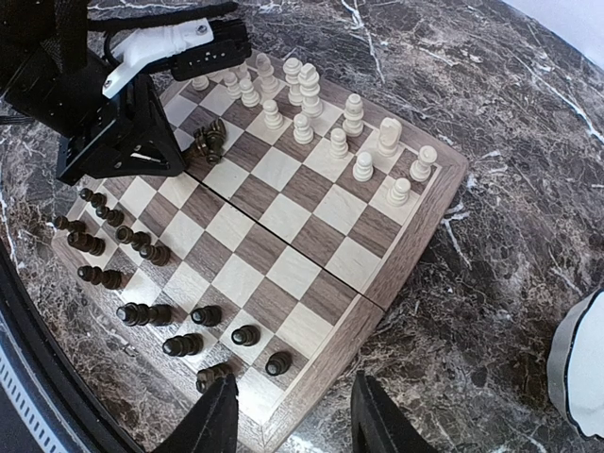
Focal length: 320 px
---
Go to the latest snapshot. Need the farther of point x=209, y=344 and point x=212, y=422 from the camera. Point x=209, y=344
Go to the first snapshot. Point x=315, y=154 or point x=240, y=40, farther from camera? Point x=315, y=154
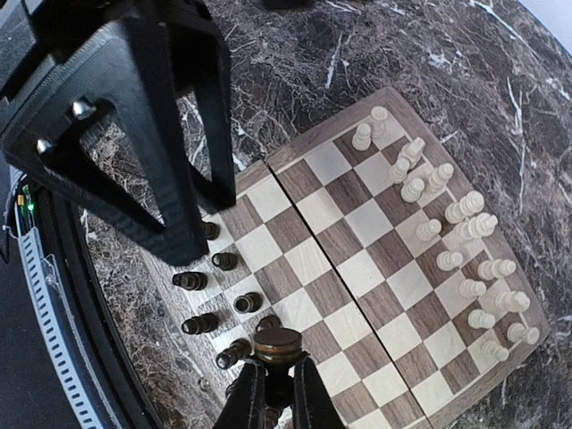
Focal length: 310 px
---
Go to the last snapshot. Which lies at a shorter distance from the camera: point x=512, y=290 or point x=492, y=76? Point x=512, y=290
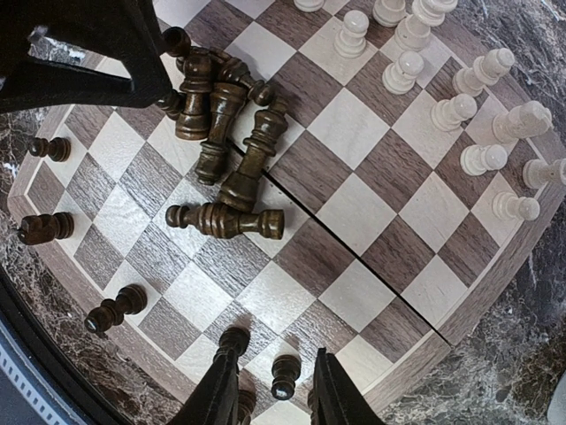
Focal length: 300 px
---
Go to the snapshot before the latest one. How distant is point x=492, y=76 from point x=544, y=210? 6.5 inches
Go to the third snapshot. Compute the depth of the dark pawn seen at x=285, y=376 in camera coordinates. 5.3 inches
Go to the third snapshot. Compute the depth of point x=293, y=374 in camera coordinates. 5.6 inches
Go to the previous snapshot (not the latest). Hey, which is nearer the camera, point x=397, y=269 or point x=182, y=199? Point x=182, y=199
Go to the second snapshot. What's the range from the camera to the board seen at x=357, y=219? 9.6 inches
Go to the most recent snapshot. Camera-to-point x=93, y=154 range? 6.1 inches
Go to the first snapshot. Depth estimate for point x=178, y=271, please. 9.6 inches
